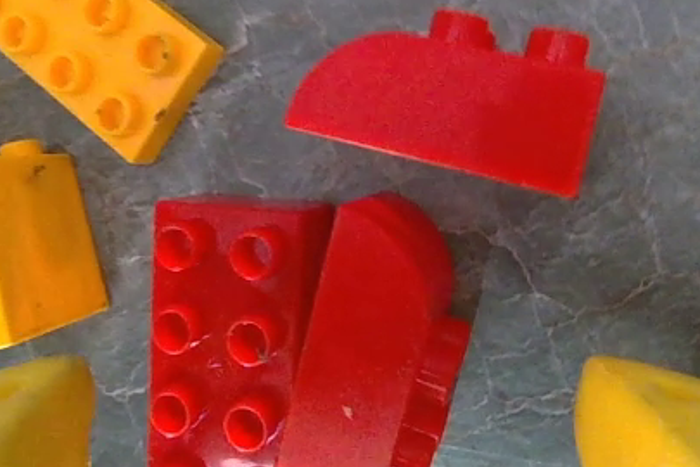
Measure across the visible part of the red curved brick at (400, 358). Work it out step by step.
Actual span ≈ 2.6 cm
Edges: (306, 335), (457, 372)
Span in the image = √((457 − 306)² + (372 − 335)²) = 155 px
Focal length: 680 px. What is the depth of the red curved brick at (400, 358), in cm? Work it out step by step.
Depth = focal length × actual span ÷ span in the image = 680 × 2.6 ÷ 155 = 11.4 cm
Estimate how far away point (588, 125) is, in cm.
9.8
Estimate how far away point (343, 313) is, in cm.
11.0
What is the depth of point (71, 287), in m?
0.150
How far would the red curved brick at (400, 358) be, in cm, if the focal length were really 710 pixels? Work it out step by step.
Depth = focal length × actual span ÷ span in the image = 710 × 2.6 ÷ 155 = 11.9 cm
